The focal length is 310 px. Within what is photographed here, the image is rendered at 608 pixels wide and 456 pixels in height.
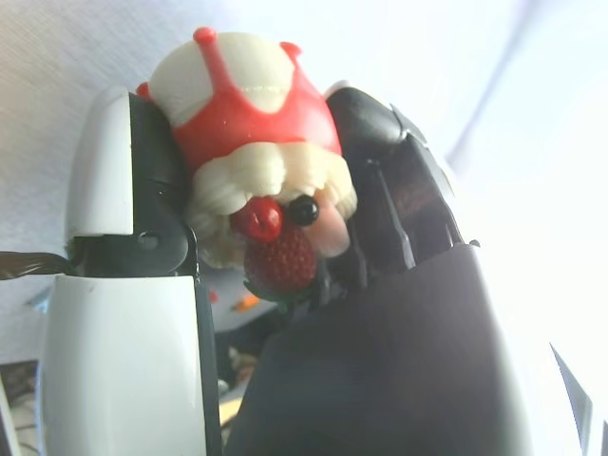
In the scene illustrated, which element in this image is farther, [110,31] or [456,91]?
[456,91]

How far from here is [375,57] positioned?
0.205m

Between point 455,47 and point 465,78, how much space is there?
2.19 inches

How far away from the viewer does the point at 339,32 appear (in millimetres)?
173

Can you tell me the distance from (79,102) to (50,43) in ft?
0.091

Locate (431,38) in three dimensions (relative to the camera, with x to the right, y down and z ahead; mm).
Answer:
(74, -143, 217)

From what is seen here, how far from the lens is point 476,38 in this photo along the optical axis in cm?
24.6

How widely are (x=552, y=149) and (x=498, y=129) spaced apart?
63 millimetres

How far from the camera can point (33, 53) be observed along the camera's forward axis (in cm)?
10.8

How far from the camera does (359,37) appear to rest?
0.602 feet

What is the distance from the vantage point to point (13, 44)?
4.04 inches

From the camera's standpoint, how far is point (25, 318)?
27.4cm

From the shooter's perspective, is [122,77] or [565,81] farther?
[565,81]

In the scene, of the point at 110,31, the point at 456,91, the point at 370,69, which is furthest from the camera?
the point at 456,91

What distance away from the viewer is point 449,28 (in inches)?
8.60

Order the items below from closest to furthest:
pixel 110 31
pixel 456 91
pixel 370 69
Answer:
pixel 110 31 → pixel 370 69 → pixel 456 91

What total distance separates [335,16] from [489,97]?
0.255 meters

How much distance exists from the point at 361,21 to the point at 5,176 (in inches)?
7.80

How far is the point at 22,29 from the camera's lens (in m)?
0.100

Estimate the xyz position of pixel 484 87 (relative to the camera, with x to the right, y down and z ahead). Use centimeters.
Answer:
(16.9, -16.4, 32.9)

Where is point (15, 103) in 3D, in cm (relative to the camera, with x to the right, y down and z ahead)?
(-12.2, -5.5, 12.0)

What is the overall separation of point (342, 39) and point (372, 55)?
3.1 cm

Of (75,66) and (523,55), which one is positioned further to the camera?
(523,55)
